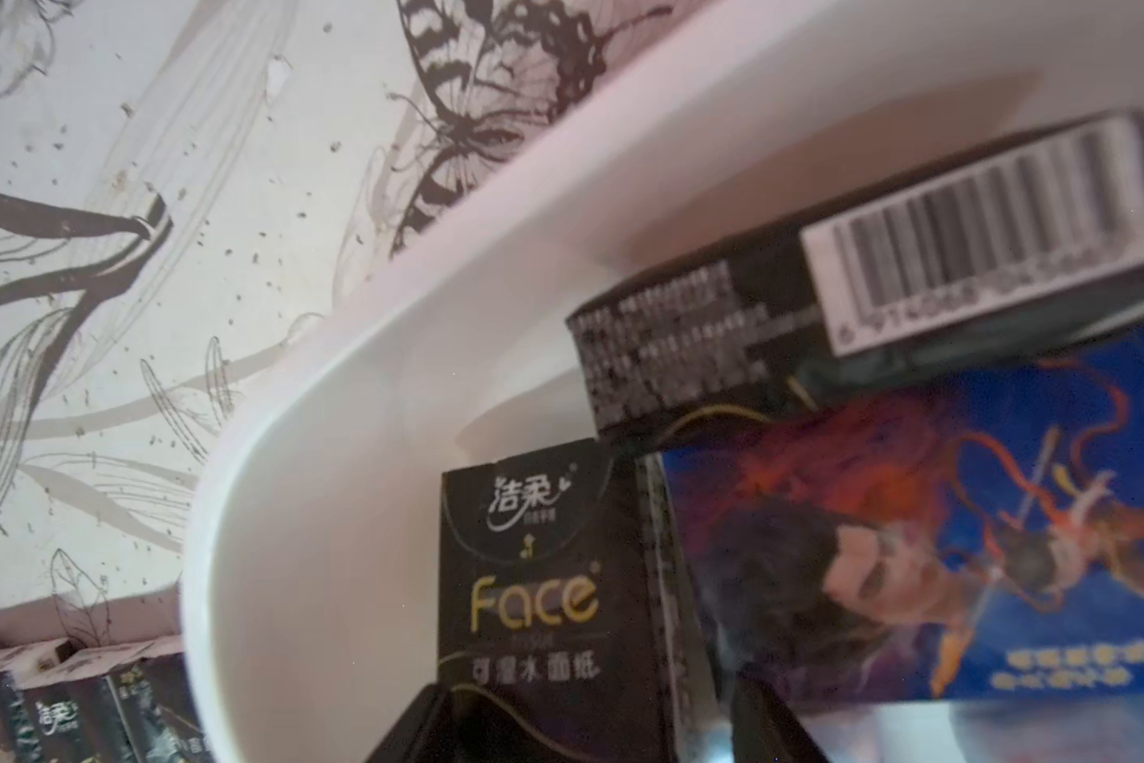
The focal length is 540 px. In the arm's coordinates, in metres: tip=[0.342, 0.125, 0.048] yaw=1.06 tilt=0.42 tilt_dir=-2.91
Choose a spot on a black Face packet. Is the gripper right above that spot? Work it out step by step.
Black Face packet: pixel (552, 601)
Spot straight below the gripper: (596, 715)
Gap right in the picture ≈ -0.008 m
Gap up in the picture ≈ 0.020 m
Picture right, in the arm's axes = (cos(yaw), sin(yaw)) = (cos(1.06), sin(1.06)) = (0.489, 0.872)
Picture up, in the arm's axes = (-sin(yaw), cos(yaw)) = (-0.872, 0.489)
Move = gap right × picture right + gap up × picture up = -0.008 × (0.489, 0.872) + 0.020 × (-0.872, 0.489) = (-0.021, 0.003) m
Target = tip + move = (0.342, 0.125) + (-0.021, 0.003) = (0.321, 0.128) m
Distance to move = √((-0.021)² + 0.003²) = 0.021 m
Lined up (within 0.02 m)? 0.021 ≥ 0.02, so no
